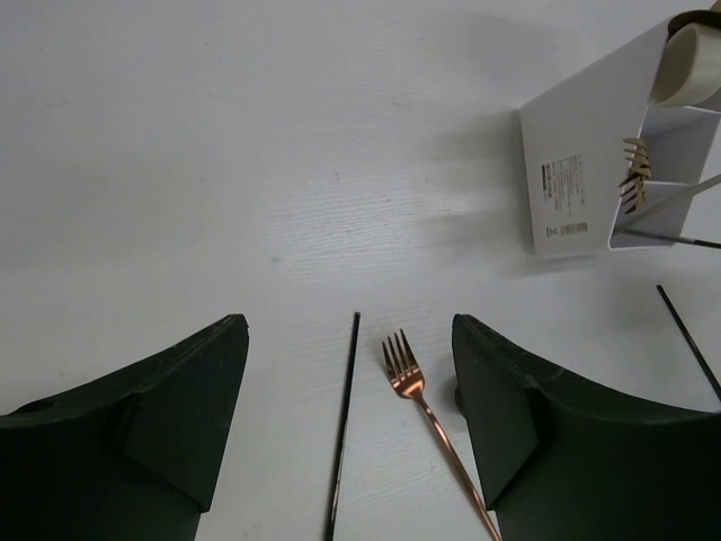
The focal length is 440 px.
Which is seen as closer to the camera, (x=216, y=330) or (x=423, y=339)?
(x=216, y=330)

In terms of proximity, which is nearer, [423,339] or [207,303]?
[207,303]

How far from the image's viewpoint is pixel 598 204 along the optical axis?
320 millimetres

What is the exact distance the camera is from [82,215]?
0.287 m

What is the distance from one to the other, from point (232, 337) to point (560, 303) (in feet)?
1.163

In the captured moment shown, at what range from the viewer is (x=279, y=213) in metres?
0.330

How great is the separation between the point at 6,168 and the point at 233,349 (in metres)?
0.249

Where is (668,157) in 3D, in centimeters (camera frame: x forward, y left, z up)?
(36.0, -25.2, 9.9)

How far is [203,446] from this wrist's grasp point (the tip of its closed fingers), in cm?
5.9

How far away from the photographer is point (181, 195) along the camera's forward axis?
30.8 cm

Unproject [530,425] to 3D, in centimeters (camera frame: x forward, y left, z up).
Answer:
(7.9, -3.0, -2.7)

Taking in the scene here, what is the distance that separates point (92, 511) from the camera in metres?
0.069

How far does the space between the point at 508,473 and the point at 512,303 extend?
318 millimetres

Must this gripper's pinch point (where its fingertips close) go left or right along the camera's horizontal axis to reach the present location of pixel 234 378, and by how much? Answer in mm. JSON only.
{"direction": "left", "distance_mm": 34}

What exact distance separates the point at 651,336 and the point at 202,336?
471 mm

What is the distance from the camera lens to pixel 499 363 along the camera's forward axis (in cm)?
9.7

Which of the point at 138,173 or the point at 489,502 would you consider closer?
the point at 489,502

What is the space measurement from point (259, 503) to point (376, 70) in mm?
346

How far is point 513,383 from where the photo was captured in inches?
3.45

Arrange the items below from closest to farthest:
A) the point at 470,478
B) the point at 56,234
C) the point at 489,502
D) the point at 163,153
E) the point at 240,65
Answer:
the point at 489,502, the point at 56,234, the point at 163,153, the point at 240,65, the point at 470,478

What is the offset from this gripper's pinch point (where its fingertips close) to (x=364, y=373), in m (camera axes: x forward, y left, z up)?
(0.194, -0.006, -0.059)

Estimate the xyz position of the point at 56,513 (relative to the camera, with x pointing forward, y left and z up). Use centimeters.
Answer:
(6.2, 4.4, -3.4)

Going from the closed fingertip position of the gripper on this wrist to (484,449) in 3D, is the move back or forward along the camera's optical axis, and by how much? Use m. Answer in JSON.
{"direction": "back", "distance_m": 0.040}

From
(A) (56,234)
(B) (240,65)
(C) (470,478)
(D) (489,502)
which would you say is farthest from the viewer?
(C) (470,478)

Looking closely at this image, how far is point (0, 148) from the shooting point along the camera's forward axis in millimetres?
275

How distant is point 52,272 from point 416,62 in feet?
1.047

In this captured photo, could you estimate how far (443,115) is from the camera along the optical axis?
0.381 metres
